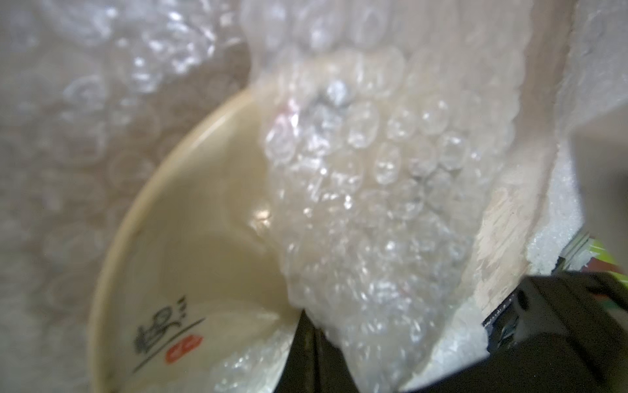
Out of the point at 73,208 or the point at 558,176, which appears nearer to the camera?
the point at 73,208

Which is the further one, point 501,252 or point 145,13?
point 501,252

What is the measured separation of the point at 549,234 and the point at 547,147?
139mm

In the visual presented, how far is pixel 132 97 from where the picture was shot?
0.047 m

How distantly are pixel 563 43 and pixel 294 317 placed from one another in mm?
202

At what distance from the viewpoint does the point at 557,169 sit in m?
0.190

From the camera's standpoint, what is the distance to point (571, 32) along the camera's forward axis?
12.4 cm

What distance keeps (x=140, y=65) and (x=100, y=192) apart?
2.9 cm

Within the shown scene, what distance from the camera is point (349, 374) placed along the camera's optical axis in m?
0.062

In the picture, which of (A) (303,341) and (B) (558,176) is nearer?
(A) (303,341)

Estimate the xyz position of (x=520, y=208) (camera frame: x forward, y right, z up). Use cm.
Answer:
(17.7, 16.8, -1.1)

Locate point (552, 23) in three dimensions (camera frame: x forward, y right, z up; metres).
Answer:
(0.113, 0.124, 0.083)

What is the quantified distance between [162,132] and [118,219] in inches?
0.94

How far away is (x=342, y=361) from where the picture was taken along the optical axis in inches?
2.57

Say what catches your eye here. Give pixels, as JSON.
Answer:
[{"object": "cream dinner plate", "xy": [190, 238]}]

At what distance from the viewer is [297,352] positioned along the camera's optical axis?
6.8 centimetres

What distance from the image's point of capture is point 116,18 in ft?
0.140

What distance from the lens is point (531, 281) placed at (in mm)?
87
